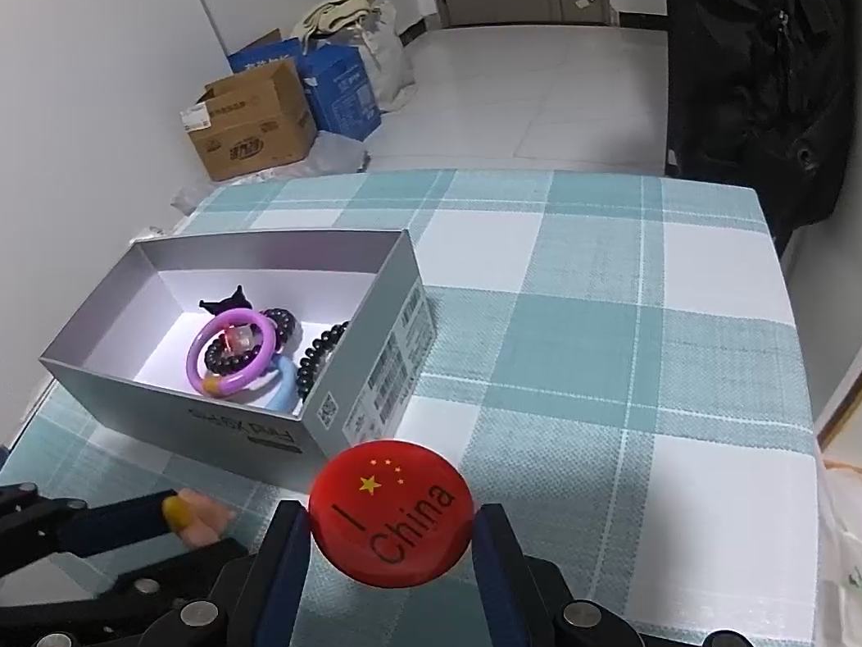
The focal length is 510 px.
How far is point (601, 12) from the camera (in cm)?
169.3
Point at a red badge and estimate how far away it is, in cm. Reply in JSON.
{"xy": [391, 512], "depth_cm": 12.1}
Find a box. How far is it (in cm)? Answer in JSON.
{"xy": [250, 123], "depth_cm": 101.5}
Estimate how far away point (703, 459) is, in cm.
16.6
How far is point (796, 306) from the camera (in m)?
0.443
